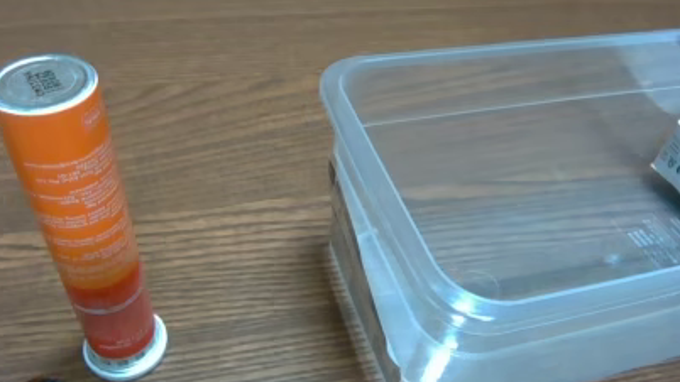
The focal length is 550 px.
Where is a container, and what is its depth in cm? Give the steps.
Location: (540, 274)
Edges: (591, 38), (619, 370)
Span in pixels = sqrt((619 - 591)^2 + (370 - 38)^2) = 333 px
Real span: about 16.1 cm
Depth = focal length * real span / span in pixels = 550 * 16.1 / 333 = 26.6 cm
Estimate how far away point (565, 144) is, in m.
0.318
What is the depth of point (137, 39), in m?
0.406
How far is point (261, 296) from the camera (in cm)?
26.3
